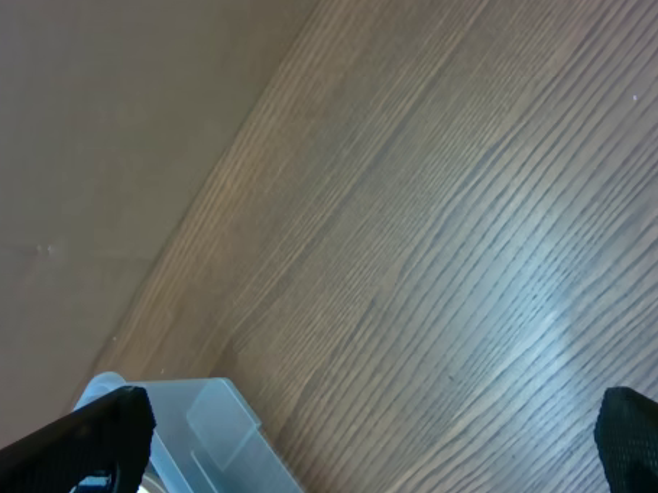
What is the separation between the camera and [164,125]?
0.479 meters

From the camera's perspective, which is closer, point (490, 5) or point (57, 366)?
point (490, 5)

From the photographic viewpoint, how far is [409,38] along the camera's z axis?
426 mm

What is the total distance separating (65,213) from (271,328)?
9.02 inches

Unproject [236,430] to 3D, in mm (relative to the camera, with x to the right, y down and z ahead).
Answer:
(-94, 190, 494)

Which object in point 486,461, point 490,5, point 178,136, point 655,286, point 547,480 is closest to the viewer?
point 655,286

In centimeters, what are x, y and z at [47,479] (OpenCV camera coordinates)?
(-4.0, 3.3, 7.0)

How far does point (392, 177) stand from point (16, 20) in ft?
1.013

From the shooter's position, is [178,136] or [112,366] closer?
[178,136]

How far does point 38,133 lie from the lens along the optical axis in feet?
1.359

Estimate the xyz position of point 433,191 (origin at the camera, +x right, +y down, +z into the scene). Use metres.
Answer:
(0.091, -0.048, 0.401)

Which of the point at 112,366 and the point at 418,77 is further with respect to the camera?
the point at 112,366

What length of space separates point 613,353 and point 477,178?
0.547 feet

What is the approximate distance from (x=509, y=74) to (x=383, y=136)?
121mm

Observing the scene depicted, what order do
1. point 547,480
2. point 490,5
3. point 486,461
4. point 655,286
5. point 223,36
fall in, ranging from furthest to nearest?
point 223,36
point 490,5
point 486,461
point 547,480
point 655,286

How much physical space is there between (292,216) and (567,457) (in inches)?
12.57

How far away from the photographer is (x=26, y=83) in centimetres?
38.4

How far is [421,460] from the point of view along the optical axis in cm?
38.7

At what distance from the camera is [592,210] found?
13.03 inches

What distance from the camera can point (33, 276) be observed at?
1.644 ft

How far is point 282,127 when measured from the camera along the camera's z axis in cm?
49.9

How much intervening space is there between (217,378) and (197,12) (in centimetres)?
36.0

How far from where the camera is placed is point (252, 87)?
51.2 centimetres
